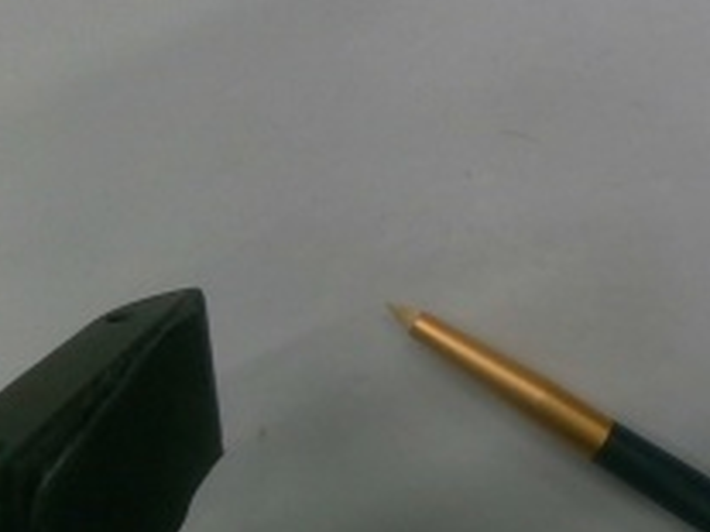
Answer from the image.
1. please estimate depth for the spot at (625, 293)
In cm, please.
12.2 centimeters.
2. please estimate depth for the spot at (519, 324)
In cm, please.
12.4 centimeters.
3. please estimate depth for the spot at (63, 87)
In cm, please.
13.7 centimeters.
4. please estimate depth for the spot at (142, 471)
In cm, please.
7.8 centimeters.
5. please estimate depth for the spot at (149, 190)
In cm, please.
13.3 centimeters.
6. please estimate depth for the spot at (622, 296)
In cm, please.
12.2 centimeters.
